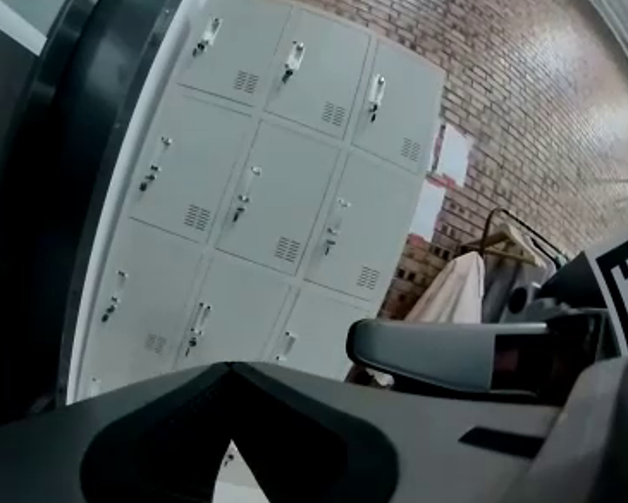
**If I'm looking through this camera, how far away is the spot at pixel <300, 26>?**
718 millimeters

**Estimate the distance between the camera and the lockers located at <274, 188>.**
768 millimeters

**At what distance from the camera does the spot at pixel <109, 300> appear?**
665 millimeters

**What's the distance from my viewpoint to the spot at pixel <128, 64>?**
439 millimeters

**Depth reading at the spot at pixel <90, 345>?**
663 millimeters

**quick q: the spot at pixel <298, 109> under 1000 millimeters from the cam?**
Yes

**Distance between the spot at pixel <329, 228> and the spot at pixel <121, 49> please**
795 millimeters

